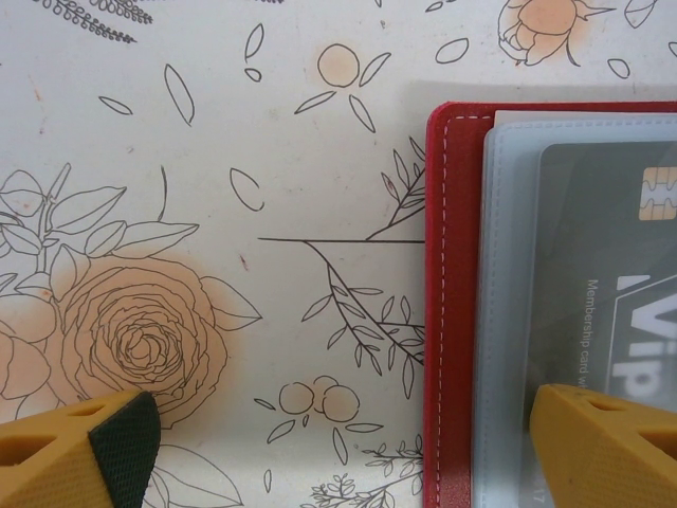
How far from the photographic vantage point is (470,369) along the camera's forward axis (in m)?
0.095

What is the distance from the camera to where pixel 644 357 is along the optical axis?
93mm

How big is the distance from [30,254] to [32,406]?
0.115 feet

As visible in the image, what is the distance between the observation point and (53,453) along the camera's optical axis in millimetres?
65

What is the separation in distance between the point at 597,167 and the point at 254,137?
7.2cm

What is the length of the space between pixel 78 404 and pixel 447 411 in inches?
3.12

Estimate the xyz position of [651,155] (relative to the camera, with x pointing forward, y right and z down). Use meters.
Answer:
(0.084, 0.064, -0.020)

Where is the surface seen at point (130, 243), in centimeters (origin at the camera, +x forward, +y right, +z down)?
(9.2, -4.5, -0.2)

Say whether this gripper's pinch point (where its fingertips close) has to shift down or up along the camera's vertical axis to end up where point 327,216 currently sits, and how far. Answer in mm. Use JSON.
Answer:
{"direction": "up", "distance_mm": 43}

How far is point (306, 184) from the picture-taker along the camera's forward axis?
93mm

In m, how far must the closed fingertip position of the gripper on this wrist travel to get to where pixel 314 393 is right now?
0.009

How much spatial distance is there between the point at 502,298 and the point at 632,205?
33mm

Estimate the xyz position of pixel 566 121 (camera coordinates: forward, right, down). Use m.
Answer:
(0.081, 0.046, -0.026)

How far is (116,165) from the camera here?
0.296ft

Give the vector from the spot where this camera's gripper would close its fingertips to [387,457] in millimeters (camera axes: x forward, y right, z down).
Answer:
(8, 11, 15)

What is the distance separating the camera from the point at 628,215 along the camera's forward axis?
0.086 metres

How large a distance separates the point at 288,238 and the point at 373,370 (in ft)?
0.123

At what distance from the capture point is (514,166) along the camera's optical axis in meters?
0.082

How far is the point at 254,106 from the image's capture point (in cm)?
9.1

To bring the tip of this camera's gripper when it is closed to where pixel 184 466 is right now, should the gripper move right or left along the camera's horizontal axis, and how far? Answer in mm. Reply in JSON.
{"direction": "left", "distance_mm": 37}

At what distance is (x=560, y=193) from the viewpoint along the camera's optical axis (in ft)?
0.275

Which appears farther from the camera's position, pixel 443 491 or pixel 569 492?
pixel 443 491

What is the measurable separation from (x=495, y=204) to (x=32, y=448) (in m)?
0.096

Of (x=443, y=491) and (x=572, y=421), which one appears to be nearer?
(x=572, y=421)
